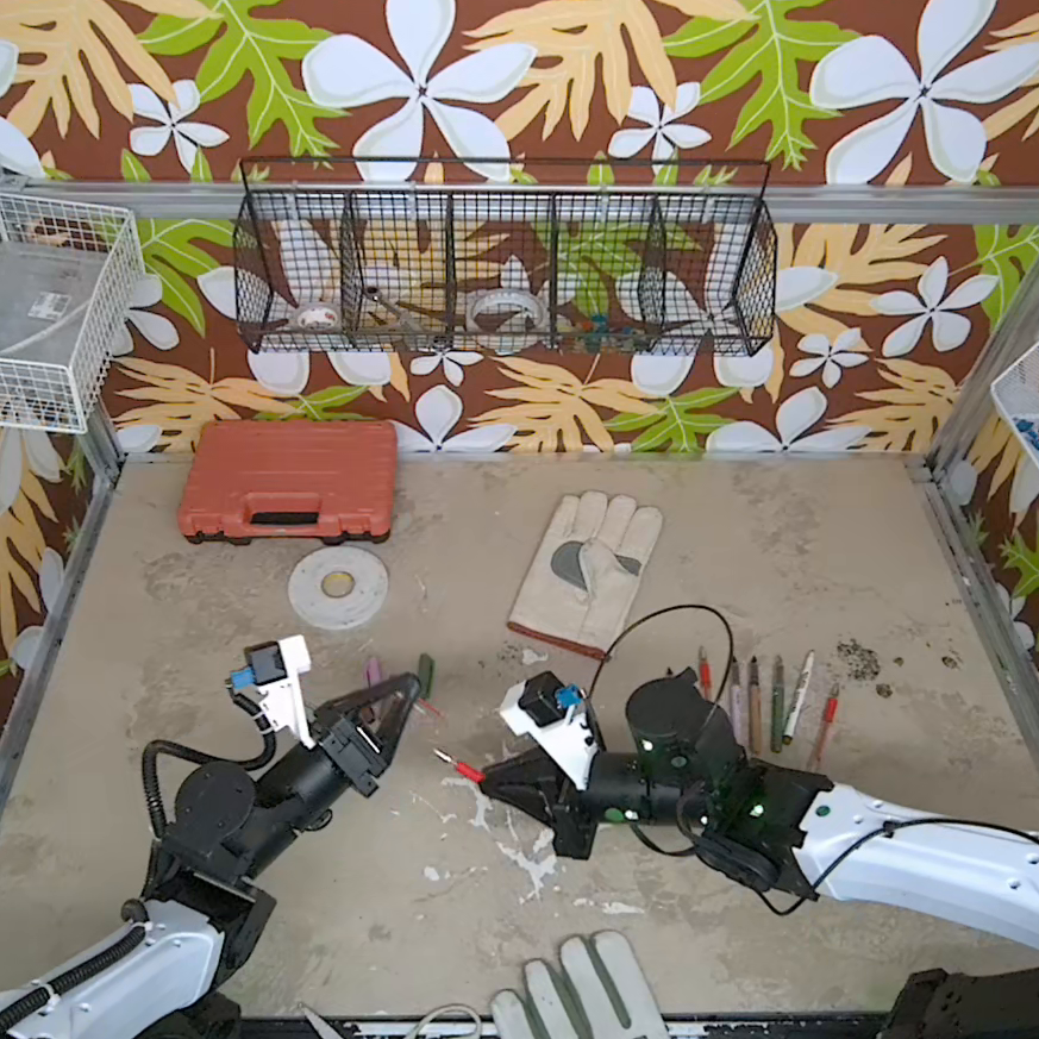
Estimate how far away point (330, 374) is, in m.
1.153
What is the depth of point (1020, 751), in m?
0.956
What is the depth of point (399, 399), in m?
1.190
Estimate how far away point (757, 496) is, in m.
1.187
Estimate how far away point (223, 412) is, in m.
1.206
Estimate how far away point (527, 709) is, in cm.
67.1
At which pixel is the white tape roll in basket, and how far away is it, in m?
(513, 314), 1.092 m
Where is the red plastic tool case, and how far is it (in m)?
(331, 481), 1.161 m
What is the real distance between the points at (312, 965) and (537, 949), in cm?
21.2
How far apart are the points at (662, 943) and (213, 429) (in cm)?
84.7
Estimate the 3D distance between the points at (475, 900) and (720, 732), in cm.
37.1
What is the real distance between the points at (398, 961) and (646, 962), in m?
0.234
